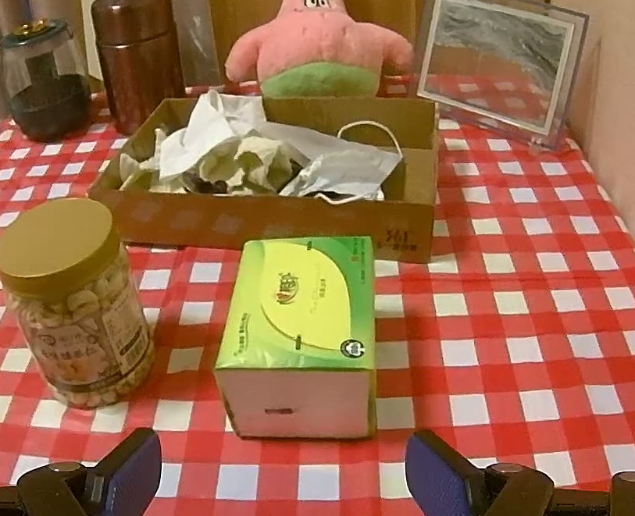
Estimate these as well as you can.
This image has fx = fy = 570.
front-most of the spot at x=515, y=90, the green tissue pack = green tissue pack
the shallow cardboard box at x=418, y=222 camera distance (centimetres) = 50.8
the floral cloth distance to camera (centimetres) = can't see any floral cloth
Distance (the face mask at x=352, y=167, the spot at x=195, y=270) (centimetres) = 17.6
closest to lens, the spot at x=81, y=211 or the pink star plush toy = spot at x=81, y=211
